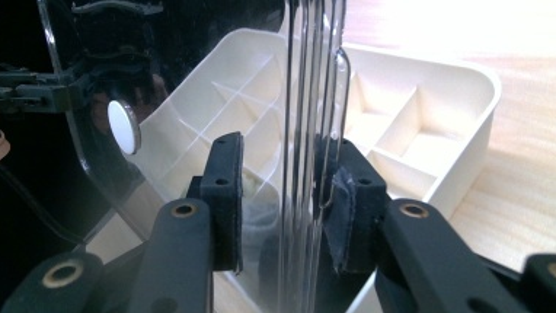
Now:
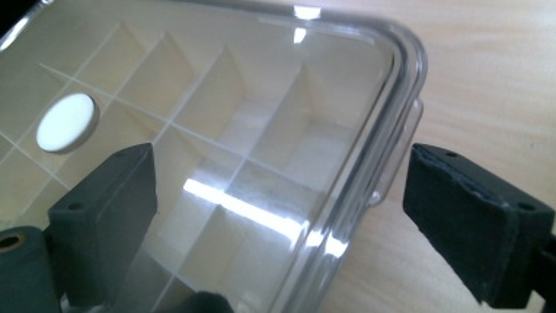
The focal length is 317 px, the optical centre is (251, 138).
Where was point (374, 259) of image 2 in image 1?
[470, 232]
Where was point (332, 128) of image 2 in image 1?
[439, 136]
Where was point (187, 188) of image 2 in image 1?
hidden
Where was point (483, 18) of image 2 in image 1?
out of view
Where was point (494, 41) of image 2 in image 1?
out of view
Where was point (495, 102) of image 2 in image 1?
out of view
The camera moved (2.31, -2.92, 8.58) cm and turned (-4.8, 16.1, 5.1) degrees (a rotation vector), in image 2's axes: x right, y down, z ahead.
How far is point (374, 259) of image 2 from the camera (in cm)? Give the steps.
In image 1: (470, 232)
Lens distortion: small
Without the rotation = (470, 232) rotated by (4.8, -16.1, -5.1) degrees = (360, 180)
Disparity in y = 180 - 259 = -79 px
Pixels from centre = 180 - 138 = 42 px
Depth = (focal length × move down - pixels from centre × move ahead) / disparity = (317 × (-2.92) - 42 × 8.58) / (-79) = (-925.64 - 360.36) / (-79) = -1286 / (-79) = 16.3 cm
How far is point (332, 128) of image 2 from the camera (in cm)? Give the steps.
In image 1: (439, 136)
Lens distortion: small
Without the rotation = (439, 136) rotated by (4.8, -16.1, -5.1) degrees = (332, 100)
Disparity in y = 100 - 128 = -28 px
Pixels from centre = 100 - 138 = -38 px
Depth = (focal length × move down - pixels from centre × move ahead) / disparity = (317 × (-2.92) - (-38) × 8.58) / (-28) = (-925.64 - (-326.04)) / (-28) = -599.6 / (-28) = 21.4 cm
